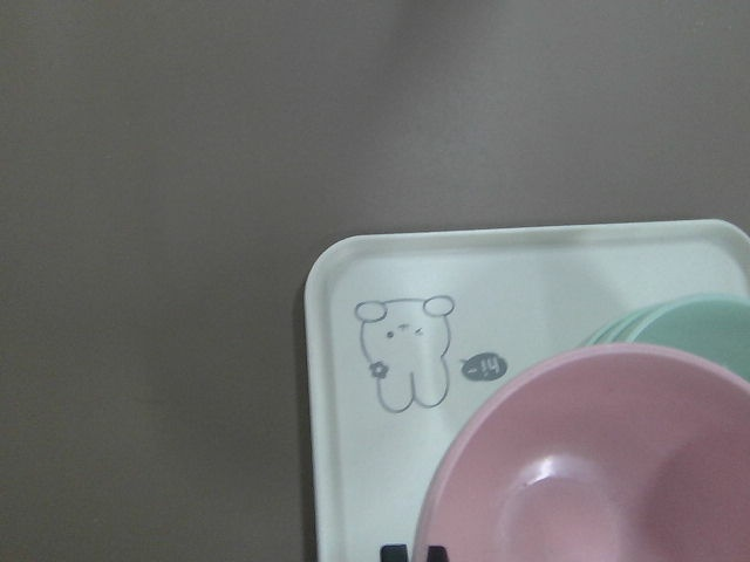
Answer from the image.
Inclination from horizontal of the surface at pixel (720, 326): 47°
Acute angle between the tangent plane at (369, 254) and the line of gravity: 73°
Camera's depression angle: 72°
